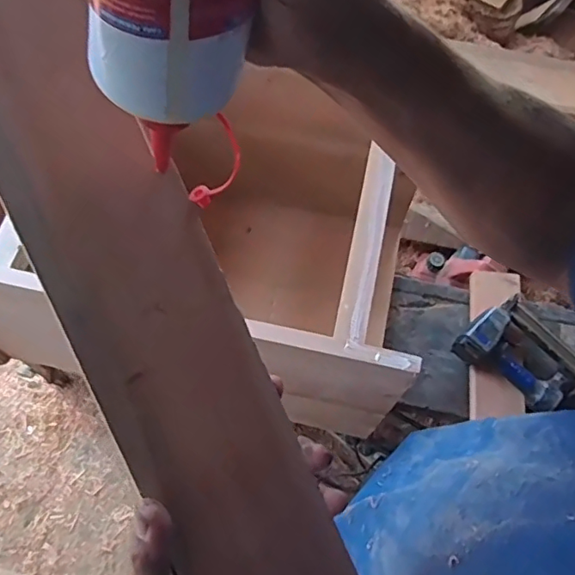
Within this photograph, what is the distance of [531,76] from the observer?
4.897 ft

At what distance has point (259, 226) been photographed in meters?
1.099

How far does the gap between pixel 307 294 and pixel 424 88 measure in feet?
2.673

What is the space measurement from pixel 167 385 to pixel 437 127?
0.195 meters

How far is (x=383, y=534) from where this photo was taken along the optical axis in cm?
43.0

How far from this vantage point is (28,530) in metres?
1.344

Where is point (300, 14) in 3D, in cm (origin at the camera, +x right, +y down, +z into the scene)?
(0.4, -9.8, 20.1)

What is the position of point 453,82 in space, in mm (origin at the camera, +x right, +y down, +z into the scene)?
(82, -100, 275)

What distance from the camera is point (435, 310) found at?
3.530 ft

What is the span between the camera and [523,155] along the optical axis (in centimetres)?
30.4

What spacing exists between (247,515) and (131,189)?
0.624 feet

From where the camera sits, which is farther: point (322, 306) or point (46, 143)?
point (322, 306)

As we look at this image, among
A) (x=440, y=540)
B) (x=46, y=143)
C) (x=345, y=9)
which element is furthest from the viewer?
(x=440, y=540)

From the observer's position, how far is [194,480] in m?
0.284

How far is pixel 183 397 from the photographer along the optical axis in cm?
29.1

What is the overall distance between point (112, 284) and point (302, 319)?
0.774 m

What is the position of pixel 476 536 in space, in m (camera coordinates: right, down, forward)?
(0.113, 0.150, 0.318)

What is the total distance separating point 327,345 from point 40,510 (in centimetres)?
114.8

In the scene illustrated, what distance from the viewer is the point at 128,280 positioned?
0.287 metres

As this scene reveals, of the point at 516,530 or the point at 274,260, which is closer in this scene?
the point at 516,530

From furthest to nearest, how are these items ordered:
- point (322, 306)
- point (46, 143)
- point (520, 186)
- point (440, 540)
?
point (322, 306) > point (440, 540) > point (520, 186) > point (46, 143)

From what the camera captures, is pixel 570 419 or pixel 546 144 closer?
pixel 546 144

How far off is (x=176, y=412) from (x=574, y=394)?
2.938ft
